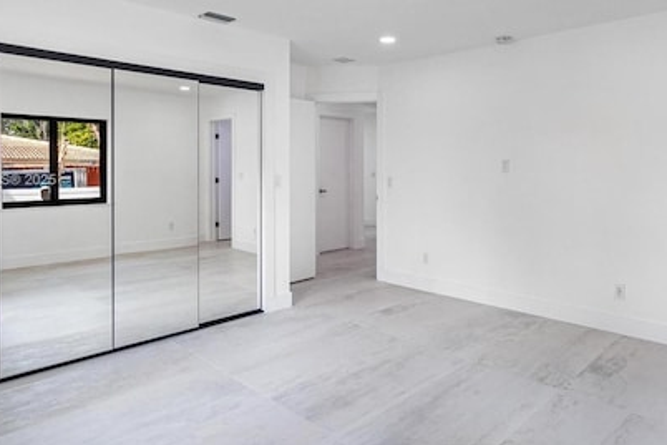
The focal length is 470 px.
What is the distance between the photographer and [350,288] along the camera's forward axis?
18.0ft

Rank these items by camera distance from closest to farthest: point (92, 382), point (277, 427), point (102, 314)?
1. point (277, 427)
2. point (92, 382)
3. point (102, 314)

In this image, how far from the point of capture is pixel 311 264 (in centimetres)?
599

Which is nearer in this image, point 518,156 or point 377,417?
point 377,417

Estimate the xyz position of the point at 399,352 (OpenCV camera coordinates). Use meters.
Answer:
(0.51, 0.96, 3.58)

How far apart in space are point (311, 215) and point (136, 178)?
238 cm

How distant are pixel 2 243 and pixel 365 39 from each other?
328cm

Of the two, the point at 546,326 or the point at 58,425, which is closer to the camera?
the point at 58,425

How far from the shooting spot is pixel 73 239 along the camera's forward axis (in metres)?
3.87

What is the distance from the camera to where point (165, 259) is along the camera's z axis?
4.23 m

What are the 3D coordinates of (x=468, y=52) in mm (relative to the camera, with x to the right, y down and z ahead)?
(1423, -1782, 4661)

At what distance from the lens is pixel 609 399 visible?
278 centimetres

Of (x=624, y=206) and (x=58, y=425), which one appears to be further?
(x=624, y=206)

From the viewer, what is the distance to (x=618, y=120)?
3.69 meters

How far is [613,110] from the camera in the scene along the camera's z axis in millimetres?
3708

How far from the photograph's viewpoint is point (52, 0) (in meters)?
3.21

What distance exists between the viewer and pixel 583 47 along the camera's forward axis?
382 centimetres

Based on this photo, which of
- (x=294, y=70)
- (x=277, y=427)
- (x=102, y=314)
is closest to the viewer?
(x=277, y=427)

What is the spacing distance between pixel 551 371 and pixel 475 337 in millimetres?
729

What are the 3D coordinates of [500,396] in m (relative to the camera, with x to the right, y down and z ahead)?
(1.02, 1.04, 2.87)

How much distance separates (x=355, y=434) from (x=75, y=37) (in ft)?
10.4

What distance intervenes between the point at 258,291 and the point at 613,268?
321 centimetres

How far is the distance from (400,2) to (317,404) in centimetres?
279
